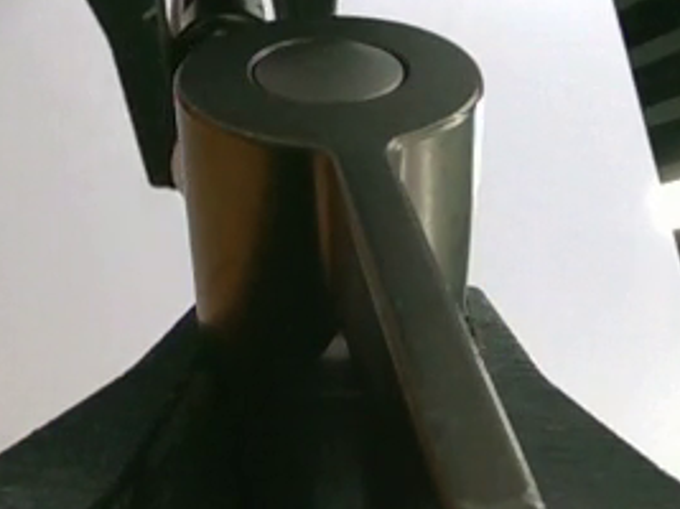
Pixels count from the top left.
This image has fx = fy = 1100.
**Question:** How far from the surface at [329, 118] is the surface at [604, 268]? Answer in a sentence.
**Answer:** The distance separating the surface at [604, 268] and the surface at [329, 118] is roughly 88.0 centimetres.

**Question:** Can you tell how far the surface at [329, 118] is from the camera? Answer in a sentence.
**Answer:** Along the camera's viewing axis, the surface at [329, 118] is 9.9 centimetres out.

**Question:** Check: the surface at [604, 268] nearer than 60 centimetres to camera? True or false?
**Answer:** False.

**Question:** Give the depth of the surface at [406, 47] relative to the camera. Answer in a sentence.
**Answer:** As far as I can tell, the surface at [406, 47] is 11.0 centimetres from the camera.

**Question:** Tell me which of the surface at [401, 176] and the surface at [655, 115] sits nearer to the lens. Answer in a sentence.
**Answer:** Between the surface at [401, 176] and the surface at [655, 115], the one closer to the camera is the surface at [401, 176].

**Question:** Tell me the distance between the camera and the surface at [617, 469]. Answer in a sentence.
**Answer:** The surface at [617, 469] has a depth from the camera of 8.5 centimetres.

